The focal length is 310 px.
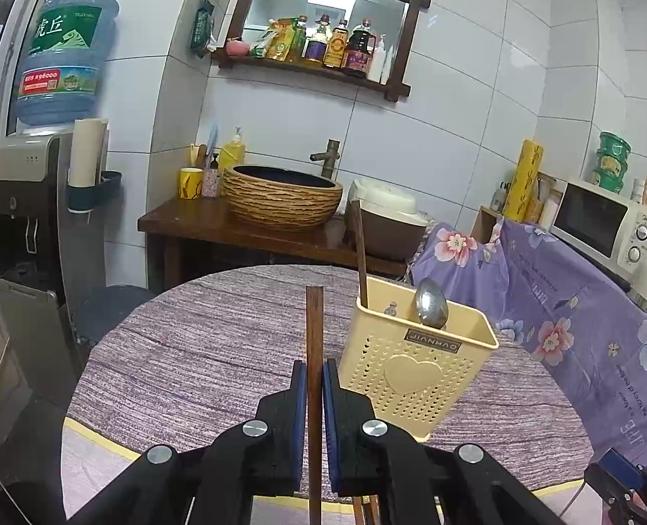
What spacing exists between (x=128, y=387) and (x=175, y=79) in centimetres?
88.9

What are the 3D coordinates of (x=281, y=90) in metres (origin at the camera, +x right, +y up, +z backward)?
(-0.159, 0.681, -1.072)

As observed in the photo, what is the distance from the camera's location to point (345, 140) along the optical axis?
1.172m

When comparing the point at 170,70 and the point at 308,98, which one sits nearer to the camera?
the point at 170,70

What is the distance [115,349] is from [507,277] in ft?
3.767

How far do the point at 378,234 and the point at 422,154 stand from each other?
61.1 cm

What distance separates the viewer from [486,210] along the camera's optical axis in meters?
1.266

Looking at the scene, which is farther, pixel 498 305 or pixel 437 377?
pixel 498 305

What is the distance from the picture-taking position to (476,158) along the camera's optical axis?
4.018 ft

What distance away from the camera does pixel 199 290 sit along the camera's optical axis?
1.629 ft

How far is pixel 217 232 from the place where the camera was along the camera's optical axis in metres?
0.803

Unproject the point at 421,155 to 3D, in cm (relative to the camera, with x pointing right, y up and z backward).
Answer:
(41.3, 46.1, -121.2)

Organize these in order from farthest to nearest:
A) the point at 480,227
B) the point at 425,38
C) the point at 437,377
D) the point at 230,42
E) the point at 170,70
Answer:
the point at 480,227 → the point at 425,38 → the point at 230,42 → the point at 170,70 → the point at 437,377

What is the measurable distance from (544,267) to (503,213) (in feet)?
1.191

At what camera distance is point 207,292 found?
0.498 meters

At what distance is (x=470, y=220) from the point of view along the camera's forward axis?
1.342 metres

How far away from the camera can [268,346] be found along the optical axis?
413 mm

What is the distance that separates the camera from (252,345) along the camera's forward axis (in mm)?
408

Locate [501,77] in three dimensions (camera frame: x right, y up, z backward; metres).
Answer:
(0.818, 0.875, -1.064)

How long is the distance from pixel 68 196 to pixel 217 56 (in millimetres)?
763

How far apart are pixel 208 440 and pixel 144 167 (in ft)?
2.629

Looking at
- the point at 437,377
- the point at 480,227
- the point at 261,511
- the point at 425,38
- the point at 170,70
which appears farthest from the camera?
the point at 480,227

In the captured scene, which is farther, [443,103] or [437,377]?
[443,103]
